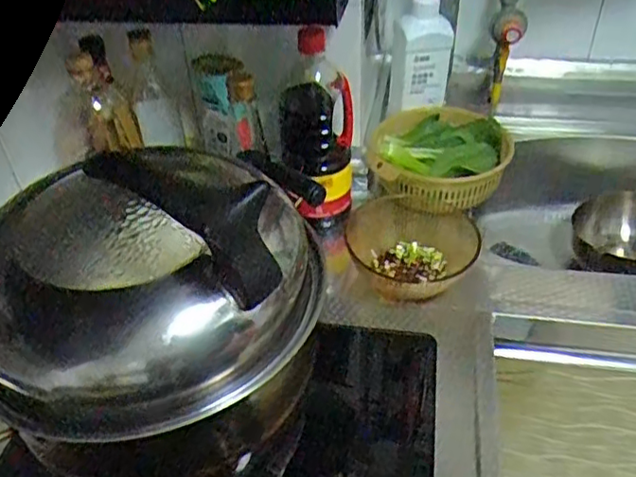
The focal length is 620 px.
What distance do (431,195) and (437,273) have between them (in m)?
0.134

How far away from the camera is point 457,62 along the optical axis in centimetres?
126.0

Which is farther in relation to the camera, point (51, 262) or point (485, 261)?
point (485, 261)

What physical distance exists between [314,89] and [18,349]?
1.693 feet

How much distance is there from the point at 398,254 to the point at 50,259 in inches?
19.84

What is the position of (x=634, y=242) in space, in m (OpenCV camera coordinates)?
(0.570, 0.008, 1.111)

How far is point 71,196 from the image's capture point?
0.425 metres

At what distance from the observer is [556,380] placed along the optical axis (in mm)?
861

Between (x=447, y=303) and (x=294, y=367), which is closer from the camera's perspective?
(x=294, y=367)

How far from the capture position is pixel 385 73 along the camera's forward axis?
41.38 inches

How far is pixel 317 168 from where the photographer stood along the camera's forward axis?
85.9cm

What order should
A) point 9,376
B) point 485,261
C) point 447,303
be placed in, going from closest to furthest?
point 9,376, point 447,303, point 485,261

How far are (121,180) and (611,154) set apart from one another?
3.300 ft

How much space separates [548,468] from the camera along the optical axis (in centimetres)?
101.3

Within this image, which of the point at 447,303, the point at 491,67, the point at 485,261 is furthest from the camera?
the point at 491,67

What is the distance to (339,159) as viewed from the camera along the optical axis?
2.796 feet

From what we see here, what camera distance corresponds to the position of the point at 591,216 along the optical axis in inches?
41.38

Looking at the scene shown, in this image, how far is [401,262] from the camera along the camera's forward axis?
0.814 meters

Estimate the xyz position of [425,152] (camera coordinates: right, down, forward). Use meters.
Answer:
(0.170, -0.136, 0.975)

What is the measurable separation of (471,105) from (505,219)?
324mm

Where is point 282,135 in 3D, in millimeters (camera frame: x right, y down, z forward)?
(-49, -142, 851)

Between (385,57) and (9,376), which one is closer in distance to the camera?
(9,376)
